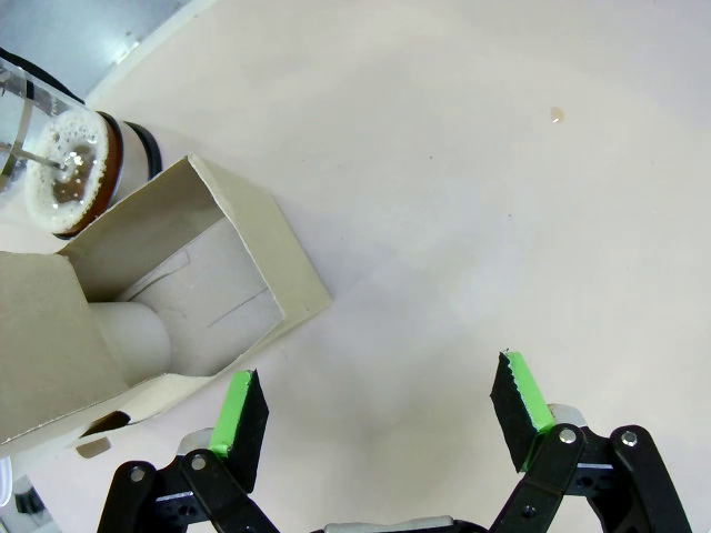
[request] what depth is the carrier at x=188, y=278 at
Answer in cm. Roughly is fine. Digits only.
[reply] 26
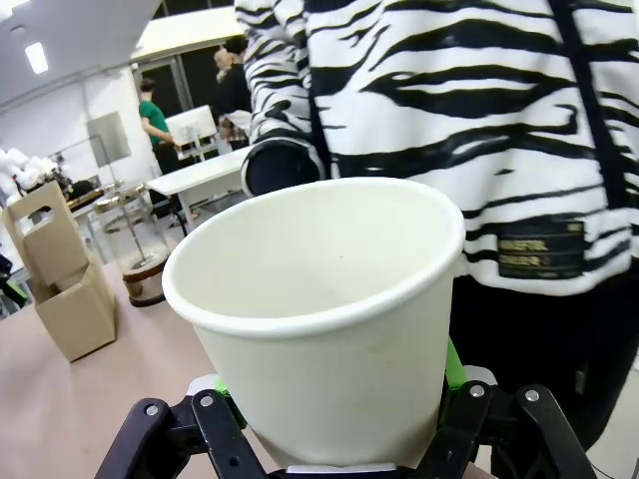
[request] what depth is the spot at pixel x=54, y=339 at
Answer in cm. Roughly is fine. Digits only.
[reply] 38
